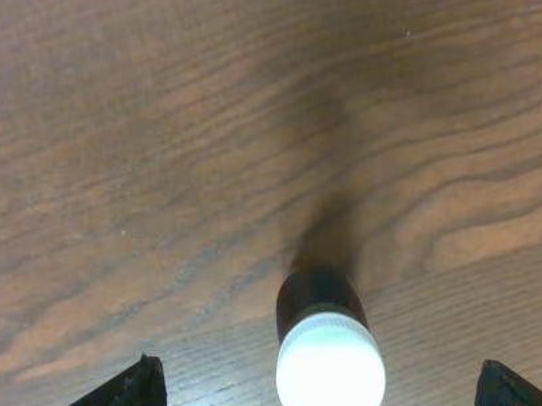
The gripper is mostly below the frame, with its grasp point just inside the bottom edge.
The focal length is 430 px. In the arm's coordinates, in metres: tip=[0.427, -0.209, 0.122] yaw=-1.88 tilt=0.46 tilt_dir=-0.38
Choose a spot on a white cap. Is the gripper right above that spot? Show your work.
White cap: at (331, 378)
Going straight down, the gripper lands at: (317, 363)
Gap right in the image ≈ 0.004 m
Gap up in the image ≈ -0.004 m
Image right, in the arm's axes = (cos(yaw), sin(yaw)) = (cos(-1.88), sin(-1.88)) = (-0.304, -0.953)
Image up, in the arm's axes = (-sin(yaw), cos(yaw)) = (0.953, -0.304)
Move = gap right × image right + gap up × image up = 0.004 × (-0.304, -0.953) + (-0.004) × (0.953, -0.304) = (-0.005, -0.003) m
Goal = tip + move = (0.427, -0.209) + (-0.005, -0.003) = (0.422, -0.212) m
Distance to move = √((-0.005)² + (-0.003)²) = 0.006 m
Lined up (within 0.02 m)? 0.006 < 0.02, so yes
